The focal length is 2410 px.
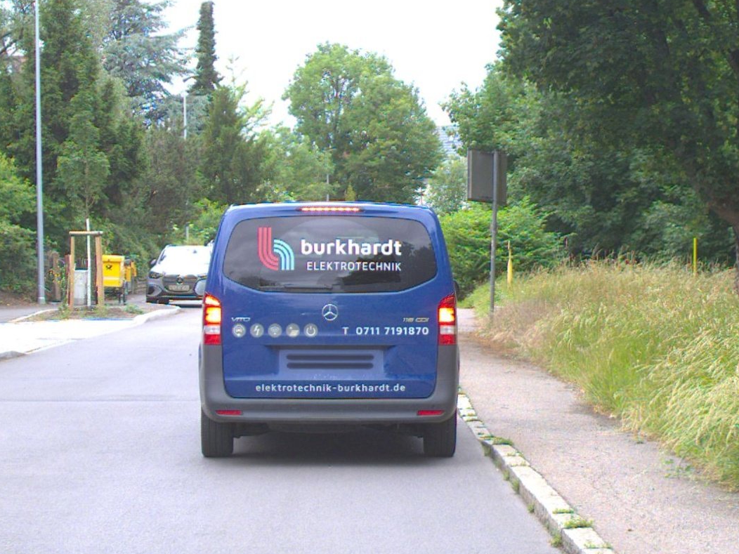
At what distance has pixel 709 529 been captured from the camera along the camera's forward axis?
40.8 feet

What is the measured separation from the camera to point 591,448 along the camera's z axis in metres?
17.7

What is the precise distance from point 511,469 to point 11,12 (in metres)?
52.2

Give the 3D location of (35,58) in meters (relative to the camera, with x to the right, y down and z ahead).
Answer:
(-10.22, -6.64, 73.58)

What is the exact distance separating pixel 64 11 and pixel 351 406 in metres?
48.8

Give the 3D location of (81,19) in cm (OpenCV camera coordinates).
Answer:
(-769, -682, 6410)

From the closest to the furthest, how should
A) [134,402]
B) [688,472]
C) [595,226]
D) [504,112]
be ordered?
1. [688,472]
2. [134,402]
3. [595,226]
4. [504,112]

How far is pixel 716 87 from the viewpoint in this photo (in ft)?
125

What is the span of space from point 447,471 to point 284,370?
1.37 metres

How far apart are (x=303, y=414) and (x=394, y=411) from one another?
620 mm

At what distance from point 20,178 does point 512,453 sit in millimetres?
44255

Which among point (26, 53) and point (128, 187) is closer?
point (128, 187)

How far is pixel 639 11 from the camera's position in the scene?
38347 mm

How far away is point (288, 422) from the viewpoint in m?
16.3

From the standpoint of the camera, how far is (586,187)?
231 feet

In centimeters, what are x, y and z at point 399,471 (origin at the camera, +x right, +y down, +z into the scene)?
(21, 133, 1659)

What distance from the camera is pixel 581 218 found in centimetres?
7345

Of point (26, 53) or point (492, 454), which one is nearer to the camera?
point (492, 454)

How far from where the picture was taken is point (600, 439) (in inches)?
755

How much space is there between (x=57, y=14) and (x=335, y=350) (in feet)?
171

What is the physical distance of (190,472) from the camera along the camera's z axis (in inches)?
652

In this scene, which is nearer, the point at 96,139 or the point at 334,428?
the point at 334,428

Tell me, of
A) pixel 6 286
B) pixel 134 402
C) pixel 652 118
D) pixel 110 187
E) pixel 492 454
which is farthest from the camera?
pixel 6 286
